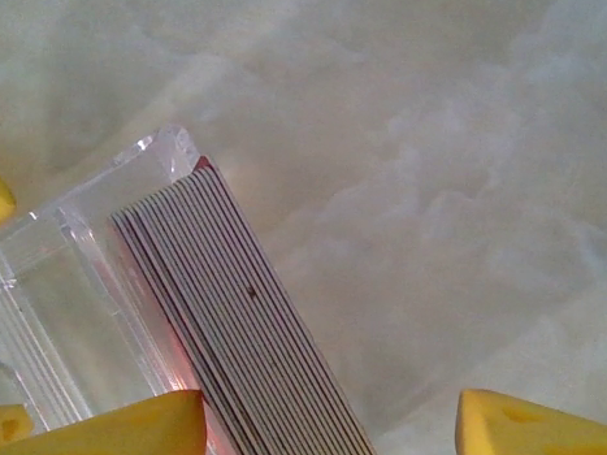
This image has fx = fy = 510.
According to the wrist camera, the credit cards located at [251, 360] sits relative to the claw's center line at 1.4 cm up.
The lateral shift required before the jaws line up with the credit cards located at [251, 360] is 1.4 cm left.
